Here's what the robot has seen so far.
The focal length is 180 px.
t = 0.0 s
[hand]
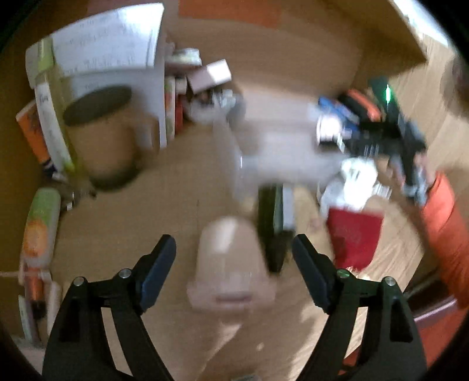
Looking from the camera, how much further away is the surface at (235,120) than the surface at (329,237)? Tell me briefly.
Close to 0.122 meters.
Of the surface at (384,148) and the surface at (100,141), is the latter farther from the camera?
No
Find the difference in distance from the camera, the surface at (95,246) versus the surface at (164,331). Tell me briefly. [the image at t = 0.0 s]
0.034 meters.
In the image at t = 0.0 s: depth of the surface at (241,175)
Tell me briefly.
Close to 0.180 meters.
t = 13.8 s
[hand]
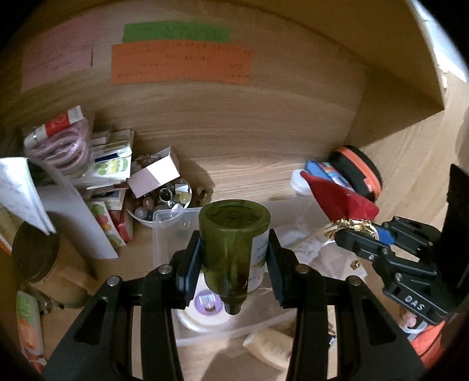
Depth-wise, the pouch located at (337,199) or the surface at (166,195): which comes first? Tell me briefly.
Going with the pouch located at (337,199).
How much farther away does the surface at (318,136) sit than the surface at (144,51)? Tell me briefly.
0.215 meters more distance.
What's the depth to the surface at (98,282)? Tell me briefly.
Estimated at 0.181 meters.
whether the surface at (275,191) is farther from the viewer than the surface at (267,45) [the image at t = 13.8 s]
Yes
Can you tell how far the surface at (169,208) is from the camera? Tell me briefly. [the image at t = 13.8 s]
Close to 0.243 meters.
